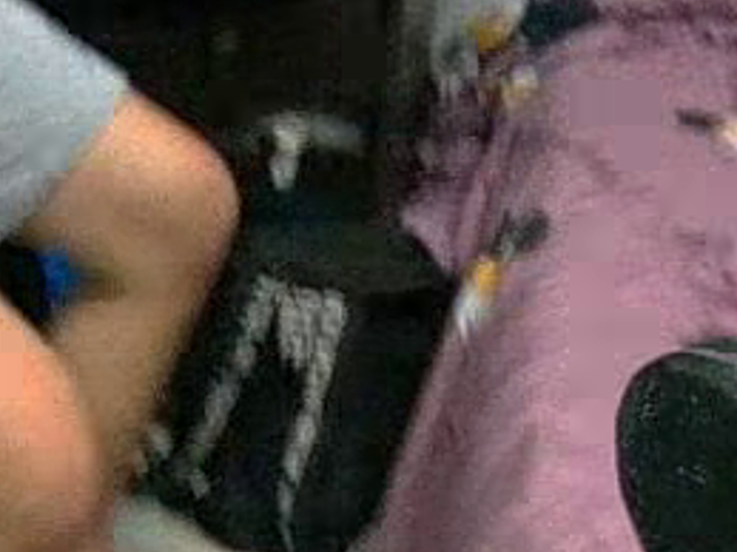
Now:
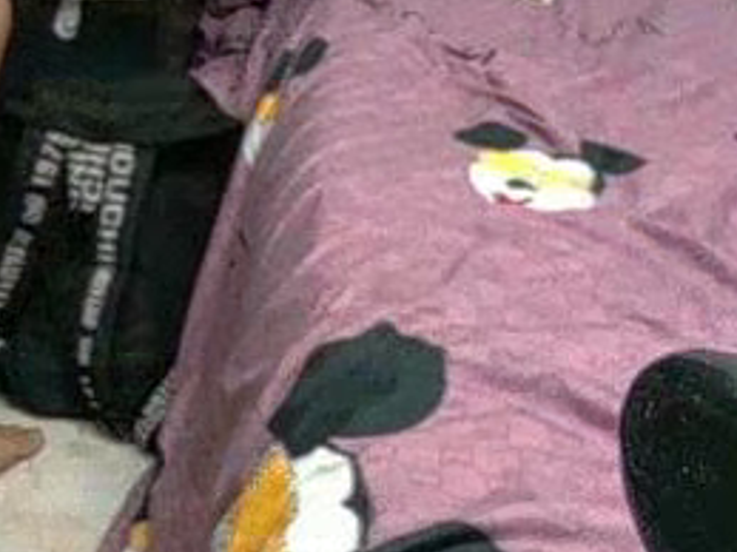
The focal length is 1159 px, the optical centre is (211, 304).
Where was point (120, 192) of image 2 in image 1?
[329, 341]
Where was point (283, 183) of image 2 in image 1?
[497, 394]
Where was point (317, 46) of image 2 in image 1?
[539, 223]
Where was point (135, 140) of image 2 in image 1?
[346, 289]
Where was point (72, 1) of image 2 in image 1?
[290, 153]
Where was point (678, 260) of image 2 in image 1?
out of view
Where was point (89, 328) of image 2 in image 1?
[291, 478]
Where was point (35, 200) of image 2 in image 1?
[245, 344]
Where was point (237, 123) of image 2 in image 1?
[451, 277]
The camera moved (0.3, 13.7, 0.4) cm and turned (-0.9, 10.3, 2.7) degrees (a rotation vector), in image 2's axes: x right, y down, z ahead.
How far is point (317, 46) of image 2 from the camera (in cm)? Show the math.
Same point in image 1: (539, 223)
Lens distortion: small
Corrected for the turn = (539, 223) rotated by (0.9, -10.3, -2.7) degrees = (319, 198)
Disparity in y = 198 - 46 = 152 px
Pixels from centre = 198 - 304 = -106 px
Depth = (focal length * move down - pixels from centre * move ahead) / disparity = (1159 * 13.7 - (-106) * 0.4) / 152 = (15878.3 - (-42.4)) / 152 = 15920.7 / 152 = 104.7 cm
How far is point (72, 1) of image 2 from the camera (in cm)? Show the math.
Same point in image 1: (290, 153)
Lens distortion: small
Corrected for the turn = (290, 153) rotated by (0.9, -10.3, -2.7) degrees = (73, 135)
Disparity in y = 135 - 1 = 134 px
Pixels from centre = 135 - 304 = -169 px
Depth = (focal length * move down - pixels from centre * move ahead) / disparity = (1159 * 13.7 - (-169) * 0.4) / 134 = (15878.3 - (-67.6)) / 134 = 15945.9 / 134 = 119.0 cm
